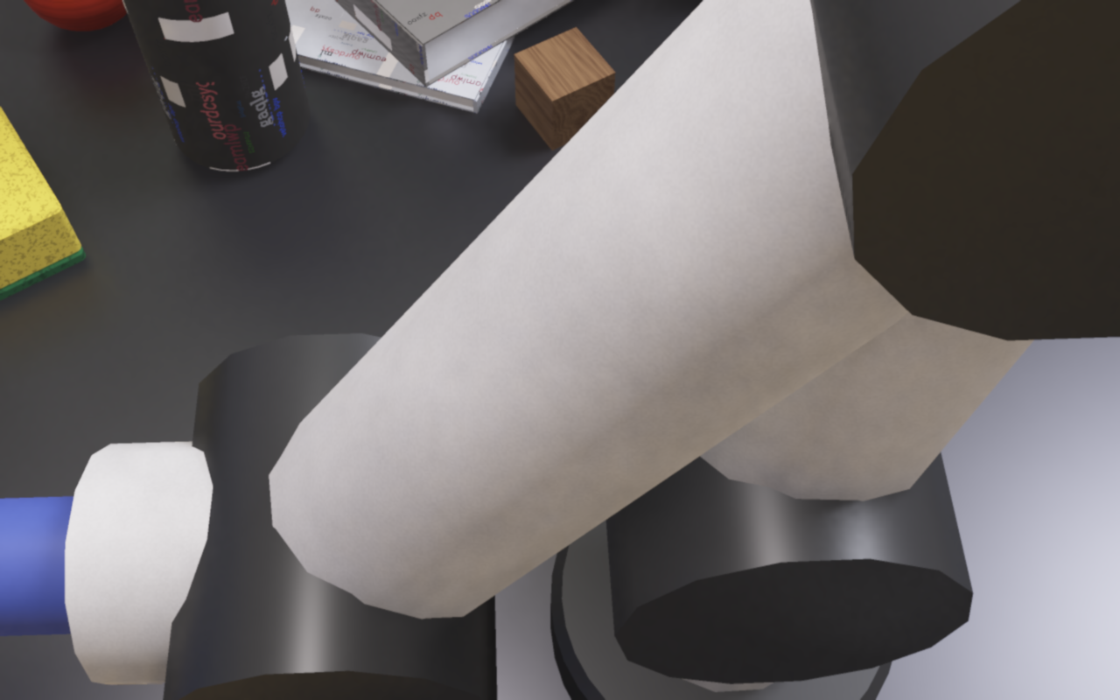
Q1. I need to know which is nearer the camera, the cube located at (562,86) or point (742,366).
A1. point (742,366)

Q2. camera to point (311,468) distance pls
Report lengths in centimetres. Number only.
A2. 33.8

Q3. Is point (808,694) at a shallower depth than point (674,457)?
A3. No

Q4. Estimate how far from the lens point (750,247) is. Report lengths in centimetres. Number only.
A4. 23.1

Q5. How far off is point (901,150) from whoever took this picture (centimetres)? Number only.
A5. 18.0

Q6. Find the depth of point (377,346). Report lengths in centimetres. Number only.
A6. 33.2

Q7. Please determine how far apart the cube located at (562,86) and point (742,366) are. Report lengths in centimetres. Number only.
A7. 36.1

